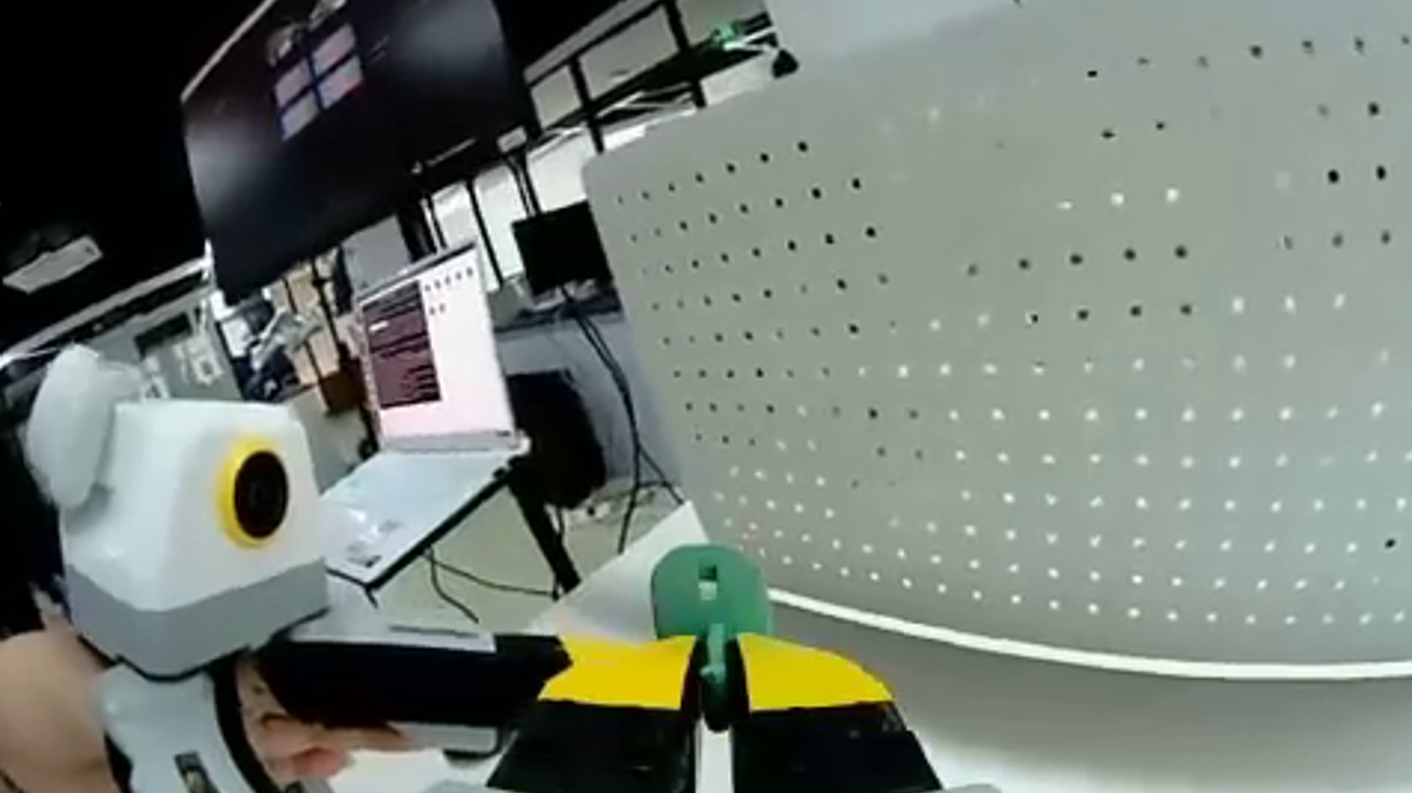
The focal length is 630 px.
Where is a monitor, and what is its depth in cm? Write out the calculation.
Position in the image: (560, 245)
Opposite edges: (549, 211), (570, 282)
Size in pixels = sqrt((570 - 549)**2 + (282 - 211)**2) = 74 px
Real size ~ 35.4 cm
Distance from the camera = focal length * real size / size in pixels = 630 * 35.4 / 74 = 301.4 cm
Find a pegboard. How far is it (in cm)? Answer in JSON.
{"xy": [1160, 319], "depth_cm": 22.4}
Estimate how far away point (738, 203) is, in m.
0.362
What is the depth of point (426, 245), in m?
0.771
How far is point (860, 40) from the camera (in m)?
2.456
